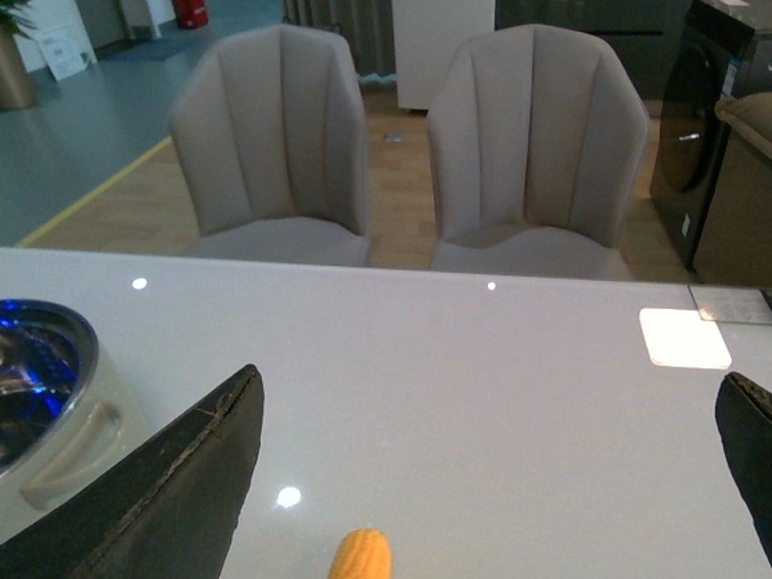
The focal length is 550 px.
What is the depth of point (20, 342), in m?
0.466
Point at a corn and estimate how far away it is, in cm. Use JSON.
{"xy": [361, 561], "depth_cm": 37.2}
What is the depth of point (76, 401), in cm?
38.0
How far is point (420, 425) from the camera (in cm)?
55.0
